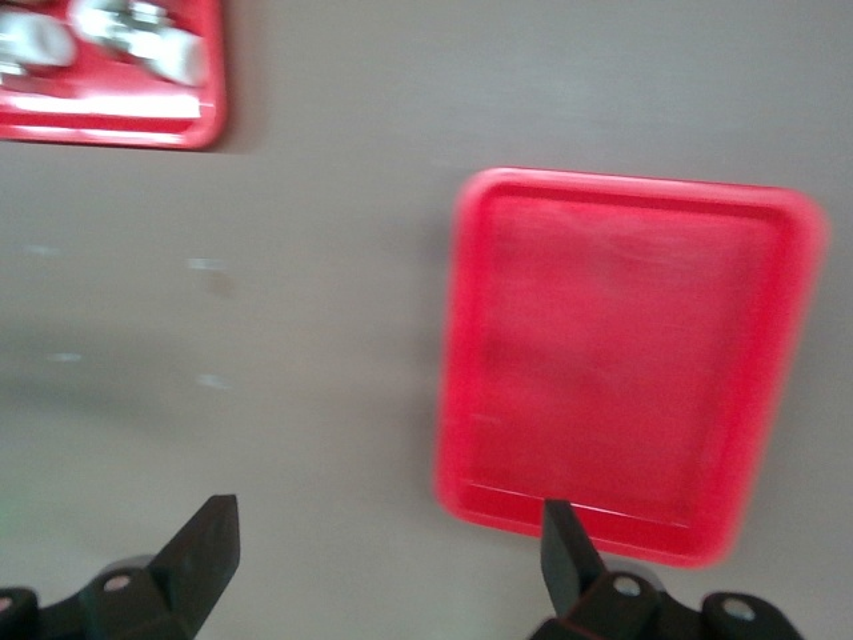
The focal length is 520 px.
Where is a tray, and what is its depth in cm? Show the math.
Position in the image: (627, 360)
Opposite edges: (608, 552), (646, 179)
Size in the image = sqrt((646 - 608)^2 + (552 - 179)^2) = 375 px
Actual size ≈ 33.2 cm
Depth = focal length * actual size / size in the image = 520 * 33.2 / 375 = 46.0 cm
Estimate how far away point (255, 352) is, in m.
0.55
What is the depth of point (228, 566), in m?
0.14
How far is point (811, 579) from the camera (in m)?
0.47
